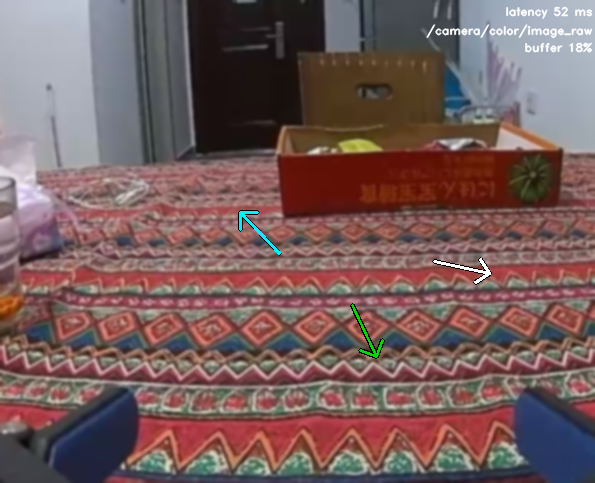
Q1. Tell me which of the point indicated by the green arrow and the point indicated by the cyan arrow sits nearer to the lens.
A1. The point indicated by the green arrow

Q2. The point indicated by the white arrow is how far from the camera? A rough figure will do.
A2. 48 centimeters

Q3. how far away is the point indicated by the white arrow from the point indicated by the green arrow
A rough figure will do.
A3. 17 centimeters

